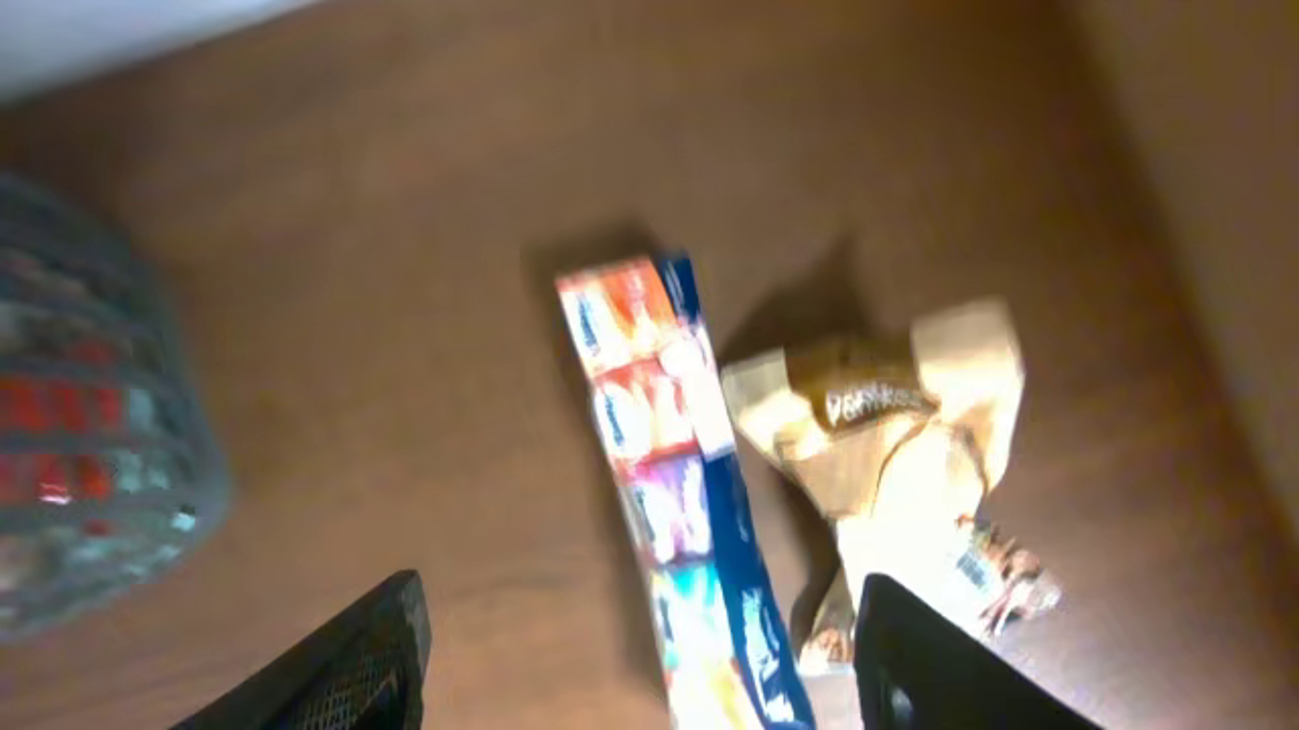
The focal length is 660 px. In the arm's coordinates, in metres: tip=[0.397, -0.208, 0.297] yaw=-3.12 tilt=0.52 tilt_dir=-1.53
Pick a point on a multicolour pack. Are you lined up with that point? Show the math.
Multicolour pack: pixel (630, 303)
Where the gripper would land: (651, 475)
Gap right in the image: about -0.012 m
Gap up in the image: about 0.091 m
Image right, in the arm's axes = (cos(yaw), sin(yaw)) = (cos(-3.12), sin(-3.12)) = (-1.000, -0.022)
Image up, in the arm's axes = (-sin(yaw), cos(yaw)) = (0.022, -1.000)
Move = gap right * image right + gap up * image up = -0.012 * (-1.000, -0.022) + 0.091 * (0.022, -1.000) = (0.014, -0.091) m
Target = tip + move = (0.397, -0.208) + (0.014, -0.091) = (0.411, -0.299) m
Length of the move = sqrt(0.014^2 + (-0.091)^2) = 0.092 m
Lined up (within 0.02 m)? 0.092 >= 0.02, so no
